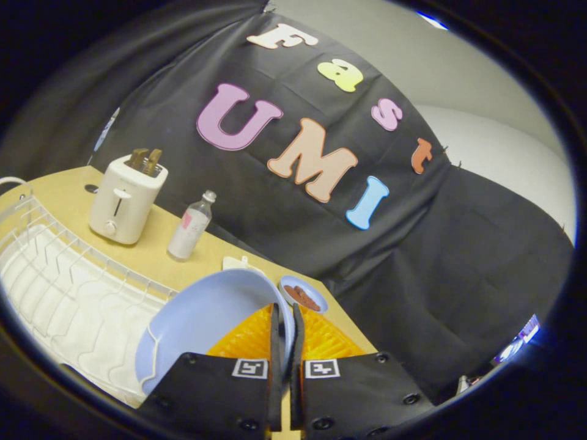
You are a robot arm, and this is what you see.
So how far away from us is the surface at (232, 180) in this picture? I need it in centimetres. 78.5 centimetres
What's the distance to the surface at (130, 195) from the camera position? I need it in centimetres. 29.9 centimetres
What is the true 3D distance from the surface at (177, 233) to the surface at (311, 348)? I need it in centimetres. 45.1 centimetres
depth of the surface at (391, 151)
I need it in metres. 0.995 metres
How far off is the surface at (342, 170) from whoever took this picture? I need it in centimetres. 92.4 centimetres
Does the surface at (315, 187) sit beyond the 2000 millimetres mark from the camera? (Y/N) N
